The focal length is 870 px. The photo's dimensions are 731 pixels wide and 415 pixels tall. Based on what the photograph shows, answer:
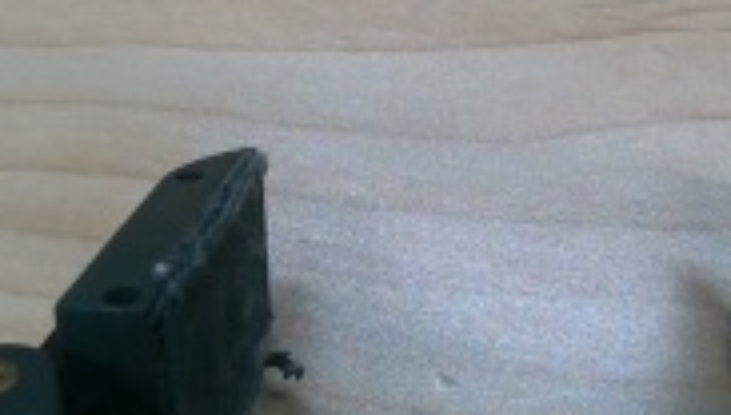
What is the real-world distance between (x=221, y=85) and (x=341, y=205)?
27mm

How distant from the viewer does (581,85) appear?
12.5 cm

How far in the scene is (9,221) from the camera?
4.69 inches

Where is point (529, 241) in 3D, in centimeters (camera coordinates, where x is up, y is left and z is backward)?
(-0.4, -2.2, -11.3)

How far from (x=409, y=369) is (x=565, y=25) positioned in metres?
0.058

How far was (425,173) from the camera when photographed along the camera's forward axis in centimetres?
11.9

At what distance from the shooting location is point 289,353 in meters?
0.108

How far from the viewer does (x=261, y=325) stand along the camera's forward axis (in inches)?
4.17

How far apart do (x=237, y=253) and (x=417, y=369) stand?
0.106 ft

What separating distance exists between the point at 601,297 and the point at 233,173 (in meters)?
0.050

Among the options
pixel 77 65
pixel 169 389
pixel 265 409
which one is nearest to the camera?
pixel 169 389

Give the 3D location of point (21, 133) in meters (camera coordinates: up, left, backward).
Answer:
(0.010, 0.048, -0.126)

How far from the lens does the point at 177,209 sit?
8.2 centimetres

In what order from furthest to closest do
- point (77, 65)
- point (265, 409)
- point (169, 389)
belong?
point (77, 65), point (265, 409), point (169, 389)

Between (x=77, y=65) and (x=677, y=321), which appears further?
(x=77, y=65)

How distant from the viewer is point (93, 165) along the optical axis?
123mm

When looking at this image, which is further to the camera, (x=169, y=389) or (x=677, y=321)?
(x=677, y=321)

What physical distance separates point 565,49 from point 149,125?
61mm

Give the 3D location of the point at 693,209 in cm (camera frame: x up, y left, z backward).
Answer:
(0.0, -4.4, -11.4)

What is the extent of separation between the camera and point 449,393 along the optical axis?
0.344ft

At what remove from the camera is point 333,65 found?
128 millimetres

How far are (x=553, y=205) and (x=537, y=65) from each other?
2.3 cm

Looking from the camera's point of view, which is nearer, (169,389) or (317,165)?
(169,389)
